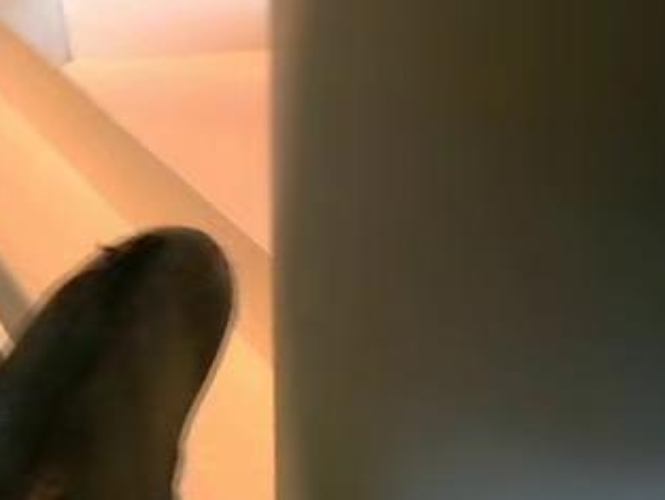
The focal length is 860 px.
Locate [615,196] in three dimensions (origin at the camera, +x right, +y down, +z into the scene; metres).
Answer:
(0.020, -0.004, 0.061)

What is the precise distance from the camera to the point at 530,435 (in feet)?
0.236

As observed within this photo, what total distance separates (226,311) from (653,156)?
4.7cm

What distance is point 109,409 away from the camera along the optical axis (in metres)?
0.071

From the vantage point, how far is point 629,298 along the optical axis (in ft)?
0.210

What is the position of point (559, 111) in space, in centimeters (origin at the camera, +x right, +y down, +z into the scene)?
(1.6, -1.0, 6.1)

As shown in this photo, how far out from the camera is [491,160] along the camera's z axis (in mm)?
66

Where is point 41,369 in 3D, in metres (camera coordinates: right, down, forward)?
(-0.023, 0.009, 0.068)

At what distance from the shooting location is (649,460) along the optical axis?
7.0 centimetres

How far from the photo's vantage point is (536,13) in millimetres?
60

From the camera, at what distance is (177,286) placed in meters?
0.079

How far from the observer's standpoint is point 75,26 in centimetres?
30.1

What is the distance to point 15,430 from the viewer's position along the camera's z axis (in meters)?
0.063
